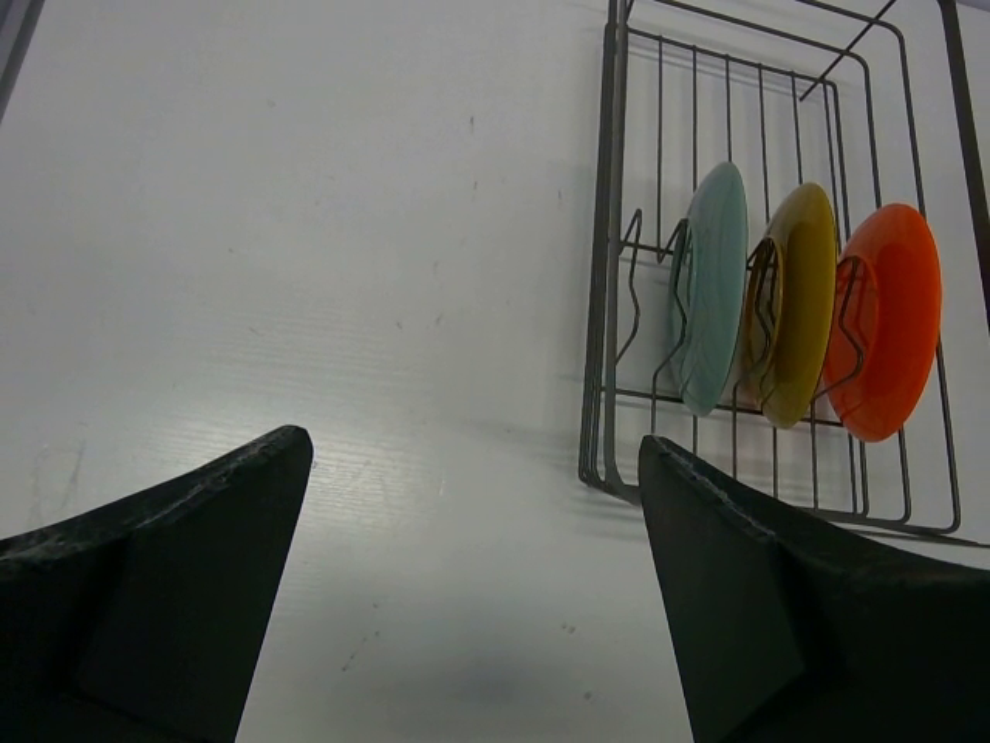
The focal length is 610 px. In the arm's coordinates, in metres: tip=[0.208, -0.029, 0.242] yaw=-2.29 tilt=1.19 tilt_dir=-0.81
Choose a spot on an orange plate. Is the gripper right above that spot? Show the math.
Orange plate: at (894, 294)
Where the gripper would land: (399, 514)
Offset right in the picture ≈ 0.262 m
Offset up in the picture ≈ 0.118 m
Picture right, in the arm's axes = (cos(yaw), sin(yaw)) = (cos(-2.29), sin(-2.29)) = (-0.659, -0.752)
Picture up, in the arm's axes = (-sin(yaw), cos(yaw)) = (0.752, -0.659)
Move = offset right * picture right + offset up * picture up = 0.262 * (-0.659, -0.752) + 0.118 * (0.752, -0.659) = (-0.084, -0.275) m
Target = tip + move = (0.208, -0.029) + (-0.084, -0.275) = (0.124, -0.304) m
Distance to move = sqrt((-0.084)^2 + (-0.275)^2) = 0.288 m
Lined up (within 0.02 m)? 0.288 >= 0.02, so no
